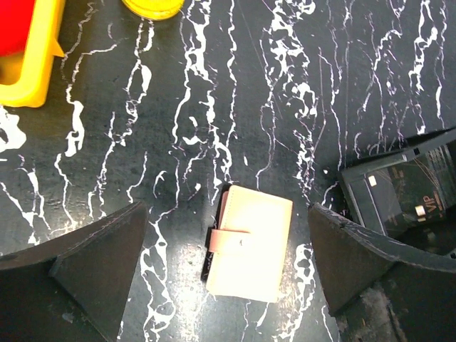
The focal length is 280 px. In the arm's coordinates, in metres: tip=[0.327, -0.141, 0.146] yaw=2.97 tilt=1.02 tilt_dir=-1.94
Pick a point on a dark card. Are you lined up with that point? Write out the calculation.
Dark card: pixel (410, 203)
Going straight down, the gripper lands at: (184, 209)
Gap right in the picture: about 0.277 m
Gap up in the picture: about 0.011 m
Picture right, in the arm's axes = (cos(yaw), sin(yaw)) = (cos(2.97), sin(2.97)) = (-0.985, 0.171)
Picture up, in the arm's axes = (-sin(yaw), cos(yaw)) = (-0.171, -0.985)
Move = gap right * picture right + gap up * picture up = 0.277 * (-0.985, 0.171) + 0.011 * (-0.171, -0.985) = (-0.275, 0.037) m
Target = tip + move = (0.327, -0.141) + (-0.275, 0.037) = (0.052, -0.104) m
Distance to move = sqrt((-0.275)^2 + 0.037^2) = 0.277 m
Lined up (within 0.02 m)? 0.277 >= 0.02, so no
